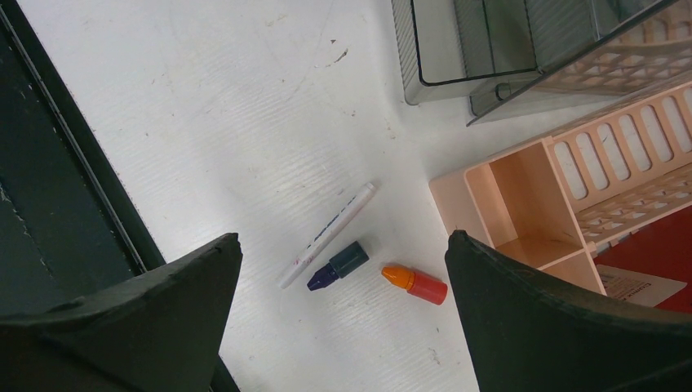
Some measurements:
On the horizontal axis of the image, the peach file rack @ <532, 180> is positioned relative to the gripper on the right.
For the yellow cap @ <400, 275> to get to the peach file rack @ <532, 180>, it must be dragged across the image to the right.
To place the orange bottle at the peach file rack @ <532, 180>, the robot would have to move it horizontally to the right in the image.
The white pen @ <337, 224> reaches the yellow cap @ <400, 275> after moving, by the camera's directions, 0.055 m to the right, 0.045 m down and 0.007 m back.
